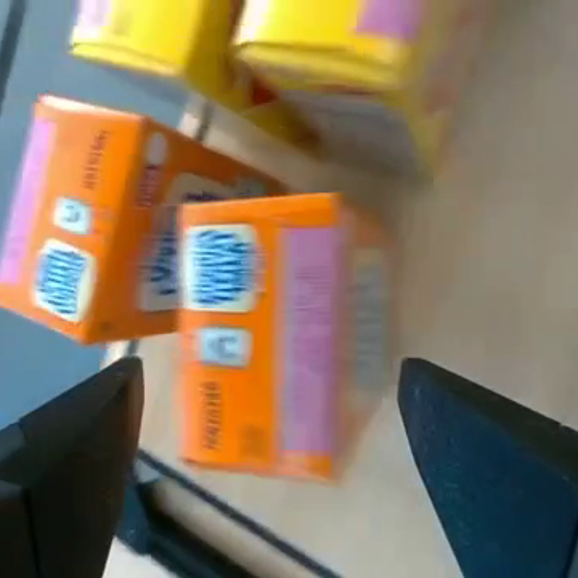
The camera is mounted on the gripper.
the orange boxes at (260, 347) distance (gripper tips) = 1 centimeter.
